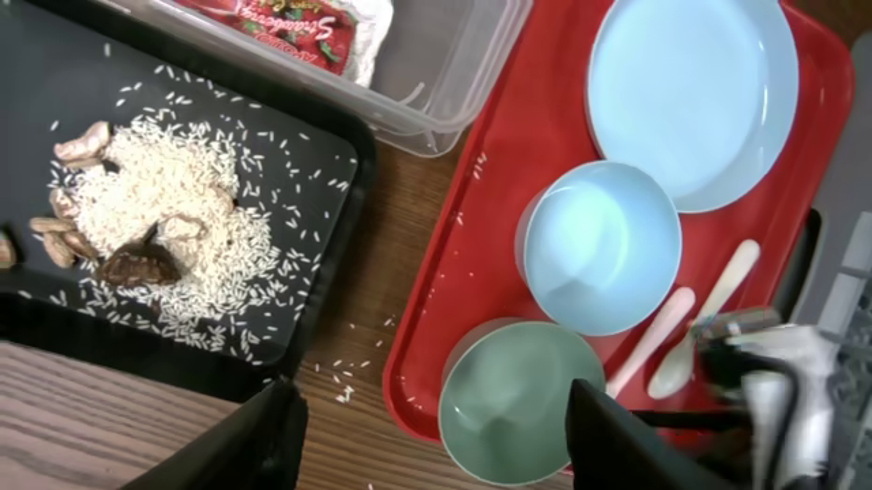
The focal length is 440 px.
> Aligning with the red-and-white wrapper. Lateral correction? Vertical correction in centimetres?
Relative to where the gripper currently aims, the red-and-white wrapper lies 6.6 cm to the left and 7.2 cm up.
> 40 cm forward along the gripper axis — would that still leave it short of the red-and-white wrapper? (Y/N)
N
